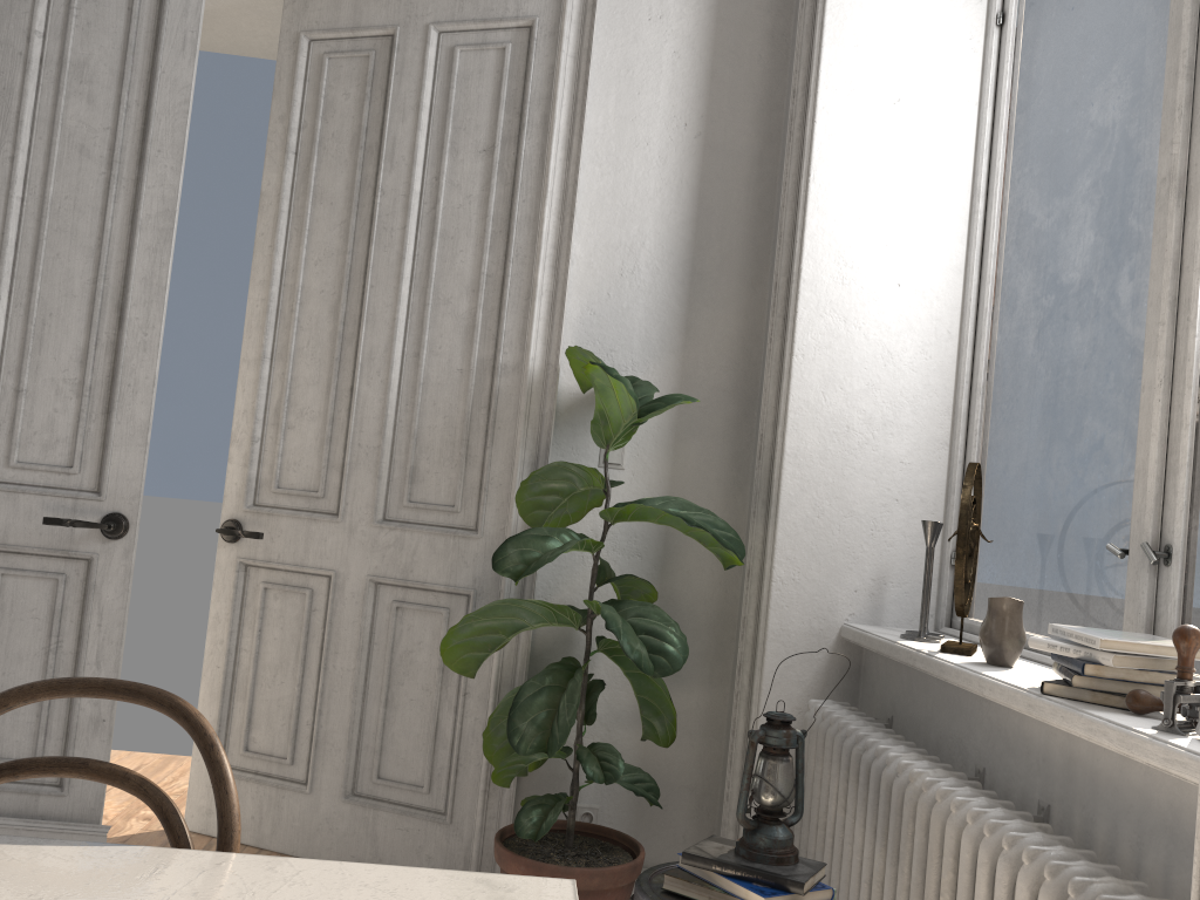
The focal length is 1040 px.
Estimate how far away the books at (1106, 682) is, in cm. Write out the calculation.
Endpoints: (1053, 669), (1162, 693)
True size ≈ 18.8 cm
Size in the image = √((1162 − 1053)² + (693 − 669)²) = 112 px
Depth = focal length × true size ÷ size in the image = 1040 × 18.8 ÷ 112 = 174.6 cm
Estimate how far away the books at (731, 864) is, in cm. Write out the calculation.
Endpoints: (686, 849), (818, 881)
True size ≈ 24.0 cm
Size in the image = √((818 − 686)² + (881 − 849)²) = 136 px
Depth = focal length × true size ÷ size in the image = 1040 × 24.0 ÷ 136 = 183.5 cm
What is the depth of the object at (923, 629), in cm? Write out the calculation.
Endpoints: (937, 521), (920, 641)
True size ≈ 29.3 cm
Size in the image = √((937 − 920)² + (641 − 521)²) = 121 px
Depth = focal length × true size ÷ size in the image = 1040 × 29.3 ÷ 121 = 251.8 cm
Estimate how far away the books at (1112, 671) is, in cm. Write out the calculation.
Endpoints: (1051, 658), (1173, 676)
True size ≈ 20.8 cm
Size in the image = √((1173 − 1051)² + (676 − 658)²) = 123 px
Depth = focal length × true size ÷ size in the image = 1040 × 20.8 ÷ 123 = 175.9 cm
